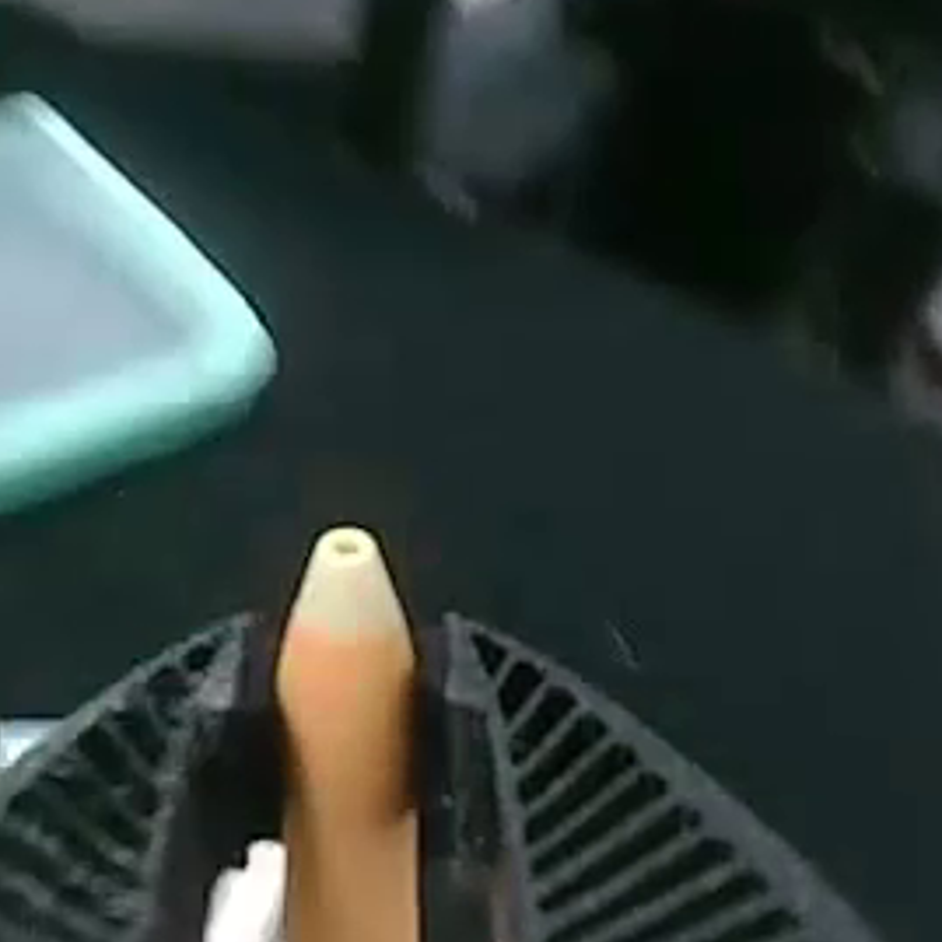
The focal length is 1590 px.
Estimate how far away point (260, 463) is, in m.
0.388
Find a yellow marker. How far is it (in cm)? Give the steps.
Location: (348, 649)
Edges: (289, 873), (415, 870)
Apparent span = √((415 − 289)² + (873 − 870)²) = 126 px
True span ≈ 1.1 cm
Distance = focal length × true span / apparent span = 1590 × 1.1 / 126 = 13.9 cm
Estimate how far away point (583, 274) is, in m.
0.479
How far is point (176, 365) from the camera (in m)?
0.400
